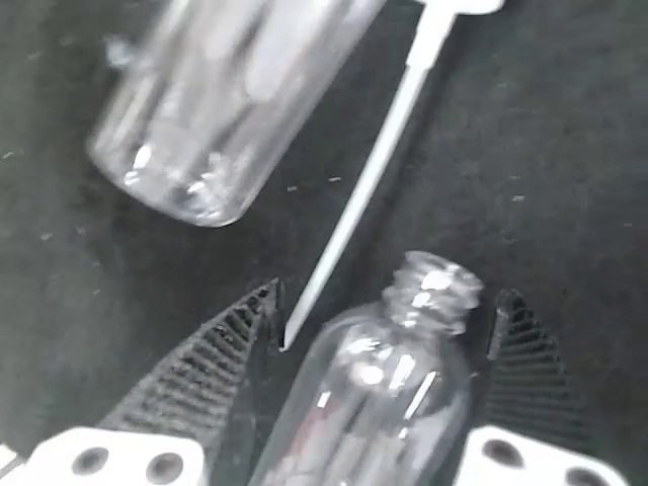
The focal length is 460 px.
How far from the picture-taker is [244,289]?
0.147m

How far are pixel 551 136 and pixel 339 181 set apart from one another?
0.057 m

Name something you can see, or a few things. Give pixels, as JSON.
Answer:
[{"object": "capless bottle", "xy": [370, 406]}]

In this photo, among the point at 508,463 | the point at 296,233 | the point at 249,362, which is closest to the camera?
the point at 508,463

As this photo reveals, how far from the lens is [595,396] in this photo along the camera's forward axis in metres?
0.129

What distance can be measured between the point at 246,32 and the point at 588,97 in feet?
0.297

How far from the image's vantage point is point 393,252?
0.134 m

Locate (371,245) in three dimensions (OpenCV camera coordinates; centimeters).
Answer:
(1.6, 0.2, 13.5)

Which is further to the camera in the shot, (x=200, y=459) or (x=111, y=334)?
(x=111, y=334)

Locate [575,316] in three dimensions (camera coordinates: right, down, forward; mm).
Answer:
(71, 21, 126)

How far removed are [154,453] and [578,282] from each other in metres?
0.111

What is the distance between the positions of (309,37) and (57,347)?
0.460 feet

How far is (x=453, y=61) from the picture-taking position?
0.122m

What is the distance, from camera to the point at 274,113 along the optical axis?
5.07 inches

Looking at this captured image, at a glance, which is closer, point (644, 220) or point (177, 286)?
point (644, 220)

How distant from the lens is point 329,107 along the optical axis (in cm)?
13.1

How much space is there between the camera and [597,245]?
0.399 ft

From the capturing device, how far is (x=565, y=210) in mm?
122
